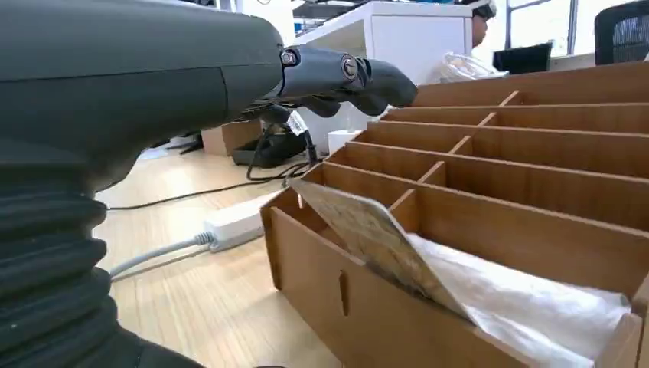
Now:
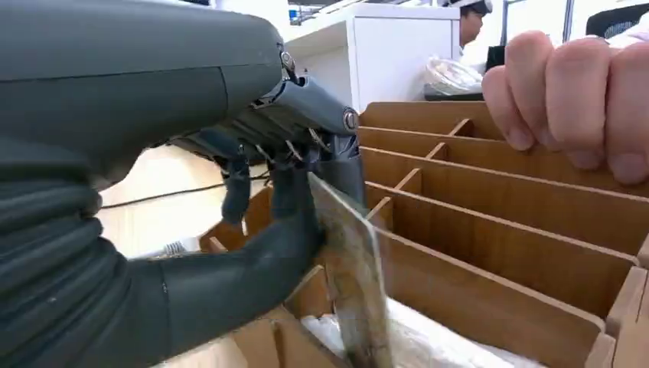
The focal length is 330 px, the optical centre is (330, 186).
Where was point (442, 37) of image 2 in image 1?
[455, 35]
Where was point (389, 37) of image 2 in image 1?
[405, 34]
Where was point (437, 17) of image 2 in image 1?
[450, 14]
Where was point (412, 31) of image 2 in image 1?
[427, 28]
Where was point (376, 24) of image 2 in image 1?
[392, 22]
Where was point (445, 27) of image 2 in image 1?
[458, 25]
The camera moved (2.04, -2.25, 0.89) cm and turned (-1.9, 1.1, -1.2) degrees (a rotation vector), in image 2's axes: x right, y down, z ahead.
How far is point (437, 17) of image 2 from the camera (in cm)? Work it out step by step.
Same point in image 1: (450, 14)
Lens distortion: small
Without the rotation = (450, 14) rotated by (1.9, -1.1, 1.2) degrees = (449, 4)
Shift in y = 4 - 17 = -13 px
Pixels from centre = 4 - 186 = -182 px
Depth = (focal length × move down - pixels from centre × move ahead) / shift = (330 × (-2.25) - (-182) × 0.89) / (-13) = (-742.5 - (-161.98)) / (-13) = -580.52 / (-13) = 44.7 cm
